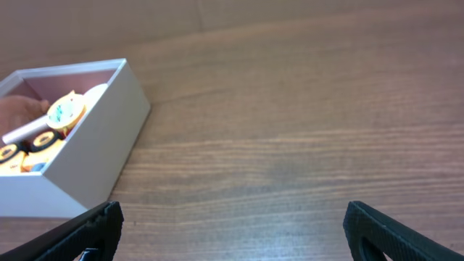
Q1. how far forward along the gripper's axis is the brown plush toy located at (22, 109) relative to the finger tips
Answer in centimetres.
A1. 22.5 cm

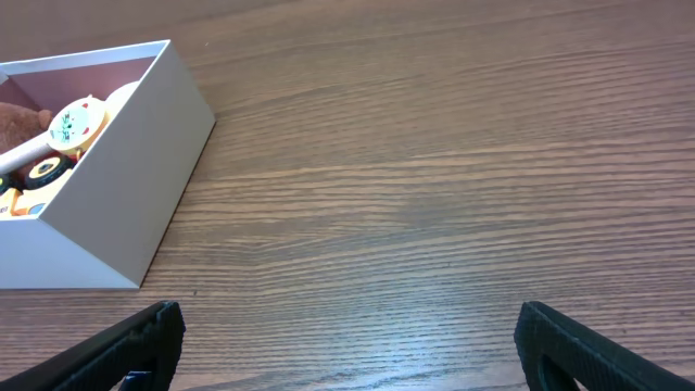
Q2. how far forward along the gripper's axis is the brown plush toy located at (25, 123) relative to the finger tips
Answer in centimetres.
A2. 23.2 cm

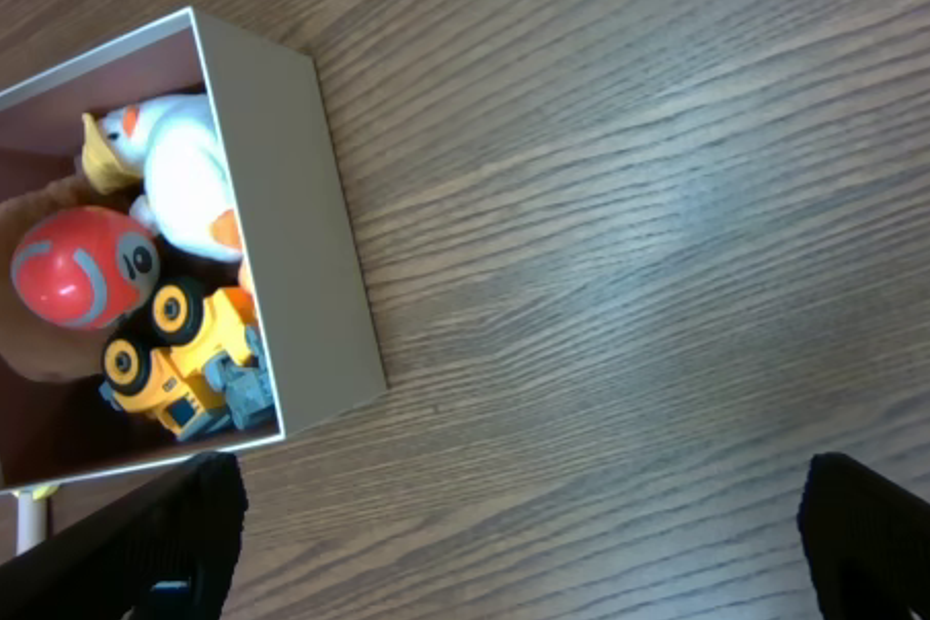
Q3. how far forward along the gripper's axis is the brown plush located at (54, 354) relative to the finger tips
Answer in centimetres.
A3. 21.4 cm

